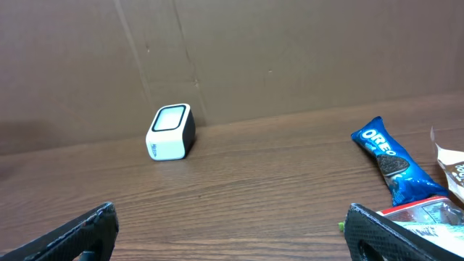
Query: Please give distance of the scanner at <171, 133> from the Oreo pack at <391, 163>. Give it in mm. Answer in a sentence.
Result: The 3D distance between the scanner at <171, 133> and the Oreo pack at <391, 163> comes to 407 mm.
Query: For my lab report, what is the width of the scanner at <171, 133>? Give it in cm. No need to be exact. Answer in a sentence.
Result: A grasp on the scanner at <171, 133> requires a jaw opening of about 11 cm.
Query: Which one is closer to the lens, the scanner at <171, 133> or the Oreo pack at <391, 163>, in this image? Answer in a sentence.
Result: In the comparison between the scanner at <171, 133> and the Oreo pack at <391, 163>, the closer to the camera is the Oreo pack.
